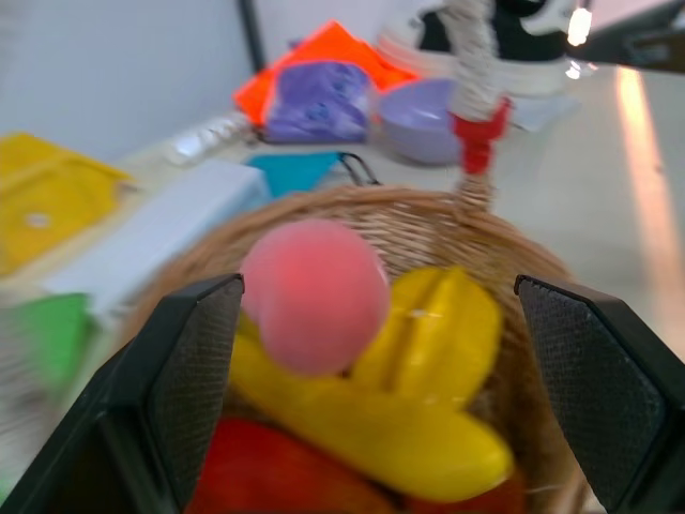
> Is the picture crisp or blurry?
The picture is blurry, with soft edges on most of the objects.
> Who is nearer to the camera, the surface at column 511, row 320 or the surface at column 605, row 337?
the surface at column 605, row 337
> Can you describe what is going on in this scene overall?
A gripper with two dark, textured fingers is positioned over a woven basket holding a round pink item along with yellow and red items. Behind the basket, a pale surface holds a purple bowl, a purple packet and several other colourful objects.
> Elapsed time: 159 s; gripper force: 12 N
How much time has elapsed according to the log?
159 seconds
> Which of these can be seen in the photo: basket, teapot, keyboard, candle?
Basket
